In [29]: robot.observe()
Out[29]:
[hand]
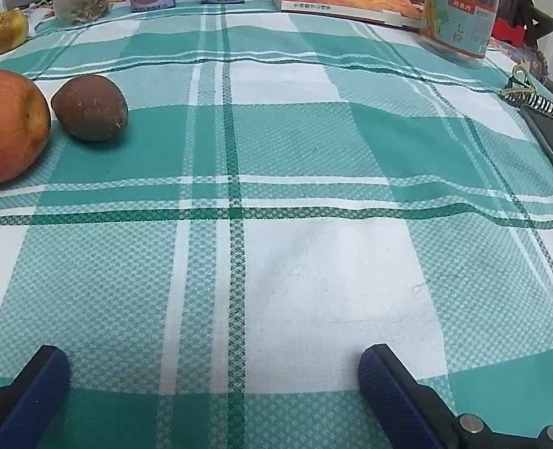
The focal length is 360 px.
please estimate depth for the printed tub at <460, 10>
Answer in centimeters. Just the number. 30.7
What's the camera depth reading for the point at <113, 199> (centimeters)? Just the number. 15.5
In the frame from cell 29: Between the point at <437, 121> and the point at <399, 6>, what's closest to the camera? point at <437, 121>
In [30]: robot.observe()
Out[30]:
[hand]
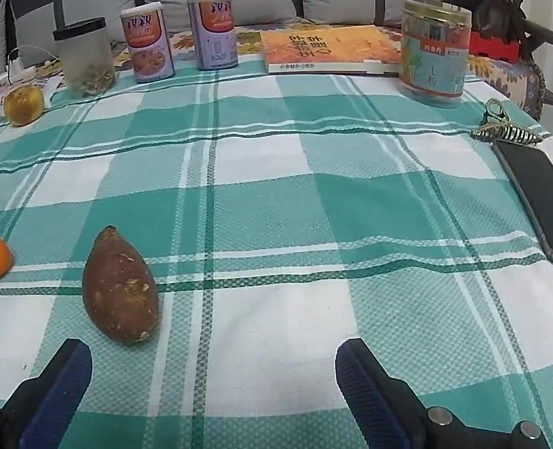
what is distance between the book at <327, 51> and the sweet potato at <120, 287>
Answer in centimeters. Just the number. 45.7
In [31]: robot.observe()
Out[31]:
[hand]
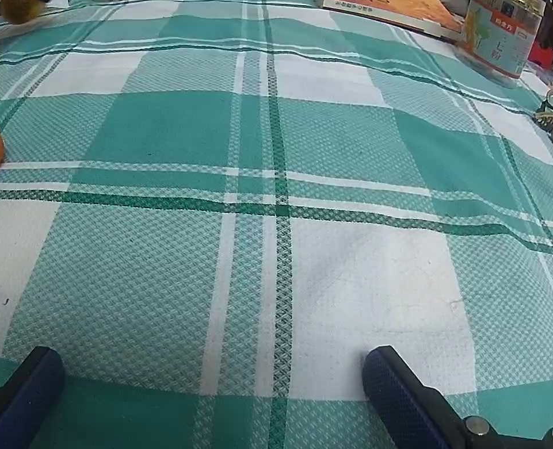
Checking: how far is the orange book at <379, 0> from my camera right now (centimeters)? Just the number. 39.5
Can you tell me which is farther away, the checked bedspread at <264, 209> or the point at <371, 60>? point at <371, 60>
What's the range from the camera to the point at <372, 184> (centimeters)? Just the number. 17.3
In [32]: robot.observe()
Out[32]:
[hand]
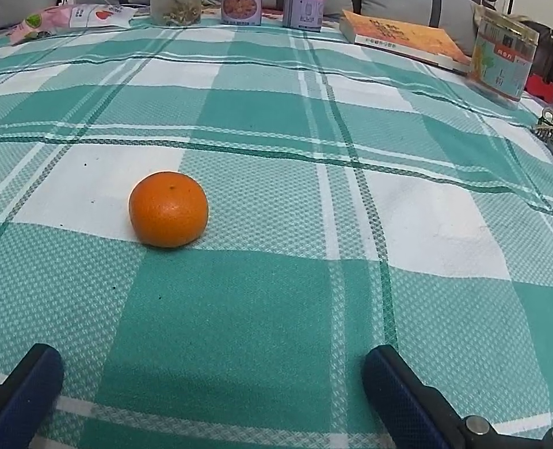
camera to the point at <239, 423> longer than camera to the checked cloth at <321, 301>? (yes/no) No
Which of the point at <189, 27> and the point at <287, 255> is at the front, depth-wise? point at <287, 255>
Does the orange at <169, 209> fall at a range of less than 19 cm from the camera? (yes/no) Yes
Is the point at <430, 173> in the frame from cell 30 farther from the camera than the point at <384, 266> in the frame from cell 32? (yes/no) Yes
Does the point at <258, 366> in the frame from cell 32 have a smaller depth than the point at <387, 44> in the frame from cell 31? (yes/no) Yes
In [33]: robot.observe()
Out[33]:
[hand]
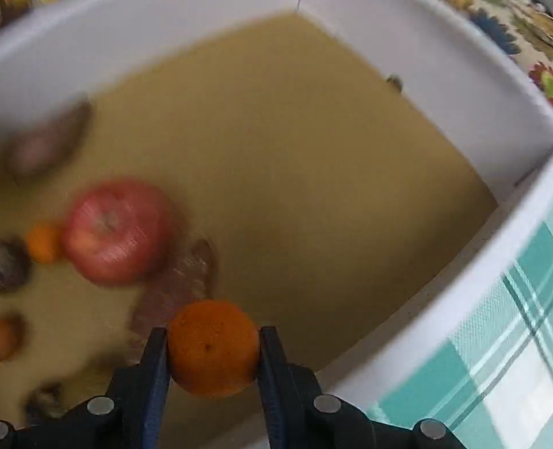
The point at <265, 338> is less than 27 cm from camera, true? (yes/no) Yes
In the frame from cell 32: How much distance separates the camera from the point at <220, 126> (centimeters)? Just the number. 22.3
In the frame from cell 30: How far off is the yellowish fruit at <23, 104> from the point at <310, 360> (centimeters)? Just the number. 50.5
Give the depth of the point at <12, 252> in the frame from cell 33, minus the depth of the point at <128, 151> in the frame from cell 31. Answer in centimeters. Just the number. 3.0
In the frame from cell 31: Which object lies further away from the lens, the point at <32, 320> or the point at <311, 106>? point at <311, 106>
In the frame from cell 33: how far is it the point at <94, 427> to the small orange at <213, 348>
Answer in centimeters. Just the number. 4.6
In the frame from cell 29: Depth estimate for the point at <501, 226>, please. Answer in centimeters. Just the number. 16.9
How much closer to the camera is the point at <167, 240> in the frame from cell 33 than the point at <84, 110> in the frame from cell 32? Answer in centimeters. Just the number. 3.6
